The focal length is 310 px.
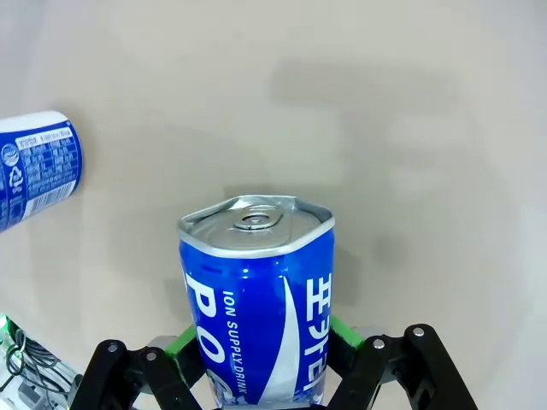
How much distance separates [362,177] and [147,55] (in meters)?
0.113

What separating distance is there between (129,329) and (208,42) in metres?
0.180

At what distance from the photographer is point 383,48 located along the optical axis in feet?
0.357

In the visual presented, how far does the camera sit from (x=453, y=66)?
0.347 feet

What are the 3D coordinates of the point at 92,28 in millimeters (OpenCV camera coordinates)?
(-93, -94, 119)

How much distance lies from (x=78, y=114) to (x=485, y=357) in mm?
288

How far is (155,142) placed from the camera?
13.6 centimetres

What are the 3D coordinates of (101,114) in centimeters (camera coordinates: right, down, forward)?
(-8.8, -5.0, 13.4)

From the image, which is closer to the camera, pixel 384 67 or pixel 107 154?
pixel 384 67

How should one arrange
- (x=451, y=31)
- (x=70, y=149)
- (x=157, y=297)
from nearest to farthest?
(x=451, y=31) < (x=70, y=149) < (x=157, y=297)

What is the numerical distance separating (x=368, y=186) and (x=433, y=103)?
0.047 m

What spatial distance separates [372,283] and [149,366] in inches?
4.24

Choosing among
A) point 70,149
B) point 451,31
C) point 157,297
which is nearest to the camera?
point 451,31

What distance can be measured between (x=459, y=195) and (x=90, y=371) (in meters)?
0.165

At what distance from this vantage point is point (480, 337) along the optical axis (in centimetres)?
14.8

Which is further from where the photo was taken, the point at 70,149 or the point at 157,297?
the point at 157,297

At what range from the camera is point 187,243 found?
0.279ft

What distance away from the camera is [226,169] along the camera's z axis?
13.5 cm

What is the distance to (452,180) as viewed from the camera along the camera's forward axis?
12.2cm

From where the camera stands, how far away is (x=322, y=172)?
0.427ft

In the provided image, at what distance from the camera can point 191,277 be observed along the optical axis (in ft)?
0.283

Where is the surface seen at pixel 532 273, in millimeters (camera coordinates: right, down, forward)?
(150, 36, 130)
